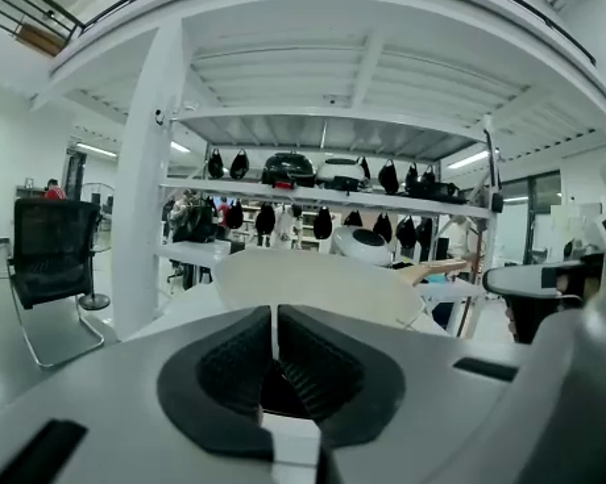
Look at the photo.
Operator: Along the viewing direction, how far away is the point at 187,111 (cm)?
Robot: Roughly 94.3 cm
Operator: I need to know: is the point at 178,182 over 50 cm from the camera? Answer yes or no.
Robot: Yes
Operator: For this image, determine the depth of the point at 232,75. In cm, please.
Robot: Roughly 177.7 cm
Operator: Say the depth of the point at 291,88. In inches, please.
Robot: Roughly 82.8 in
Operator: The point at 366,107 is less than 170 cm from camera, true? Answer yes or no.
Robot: No
